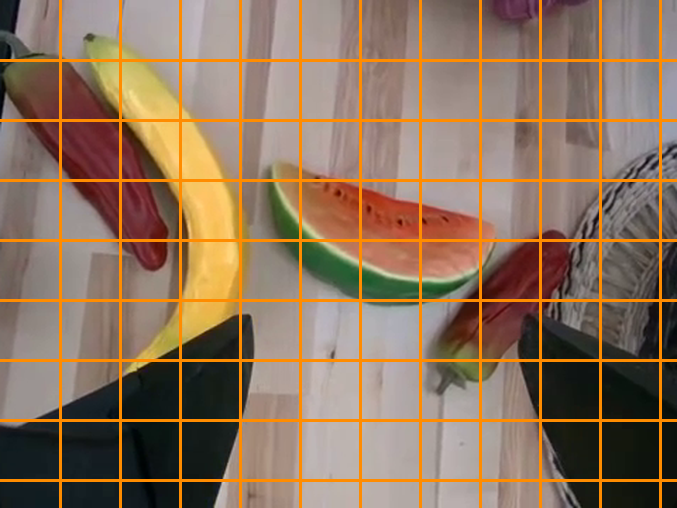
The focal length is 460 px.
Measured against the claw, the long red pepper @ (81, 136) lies left.
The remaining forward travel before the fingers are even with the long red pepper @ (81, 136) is six inches.
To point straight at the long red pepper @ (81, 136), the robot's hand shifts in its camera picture up.
